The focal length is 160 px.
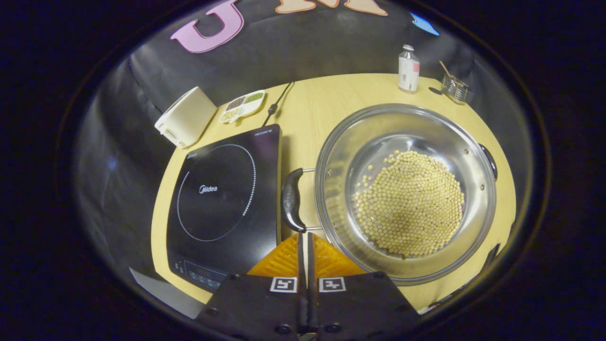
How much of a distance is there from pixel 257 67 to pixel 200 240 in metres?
0.563

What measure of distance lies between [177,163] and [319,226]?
499 millimetres

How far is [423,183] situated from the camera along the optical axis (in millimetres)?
188

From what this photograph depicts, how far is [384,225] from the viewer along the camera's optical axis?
0.179 meters

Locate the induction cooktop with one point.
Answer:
(225,198)

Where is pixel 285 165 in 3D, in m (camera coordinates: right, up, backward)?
(-0.034, 0.019, -0.278)

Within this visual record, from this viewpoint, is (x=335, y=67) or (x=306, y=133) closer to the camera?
(x=306, y=133)

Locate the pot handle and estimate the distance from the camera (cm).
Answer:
(292, 200), 16.3 cm

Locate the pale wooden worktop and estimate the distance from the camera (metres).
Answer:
(326, 102), 0.352 metres

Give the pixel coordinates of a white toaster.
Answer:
(186, 122)

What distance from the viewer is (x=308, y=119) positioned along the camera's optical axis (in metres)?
0.332

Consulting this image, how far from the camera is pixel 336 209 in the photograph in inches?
6.87

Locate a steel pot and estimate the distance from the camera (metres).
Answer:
(407, 190), 0.192 metres

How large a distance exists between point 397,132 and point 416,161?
2.56 inches

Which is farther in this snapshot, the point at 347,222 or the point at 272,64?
the point at 272,64

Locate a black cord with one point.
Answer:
(274, 106)

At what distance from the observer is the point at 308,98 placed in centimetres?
38.2

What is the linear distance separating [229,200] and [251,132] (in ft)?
0.479

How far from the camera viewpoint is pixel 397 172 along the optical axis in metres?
0.209

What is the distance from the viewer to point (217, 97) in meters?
0.454

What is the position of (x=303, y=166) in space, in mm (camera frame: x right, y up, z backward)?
(-2, 16, -269)

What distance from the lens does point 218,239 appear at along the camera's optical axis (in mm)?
175
